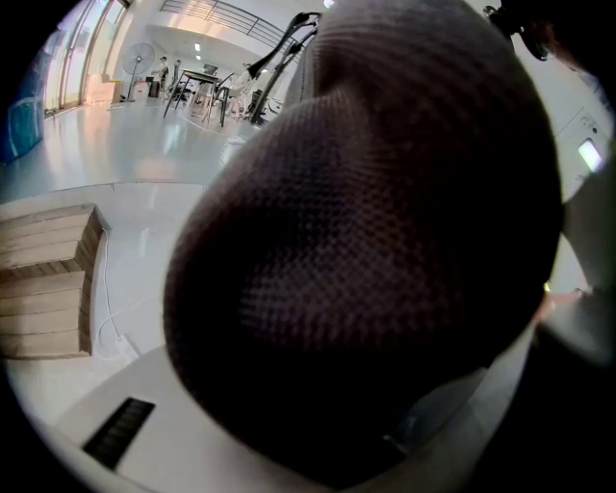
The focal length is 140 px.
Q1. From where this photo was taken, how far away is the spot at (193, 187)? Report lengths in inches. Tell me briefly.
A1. Seen from the camera, the spot at (193, 187) lies at a depth of 25.8 in.

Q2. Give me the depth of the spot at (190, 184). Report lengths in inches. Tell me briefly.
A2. The spot at (190, 184) lies at roughly 24.8 in from the camera.

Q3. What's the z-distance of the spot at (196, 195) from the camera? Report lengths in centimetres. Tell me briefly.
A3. From where the picture was taken, the spot at (196, 195) is about 69.8 cm away.

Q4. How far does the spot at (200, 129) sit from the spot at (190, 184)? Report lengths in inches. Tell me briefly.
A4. As the crow flies, the spot at (190, 184) to the spot at (200, 129) is 62.9 in.

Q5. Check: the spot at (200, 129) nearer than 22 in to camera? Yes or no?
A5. No.

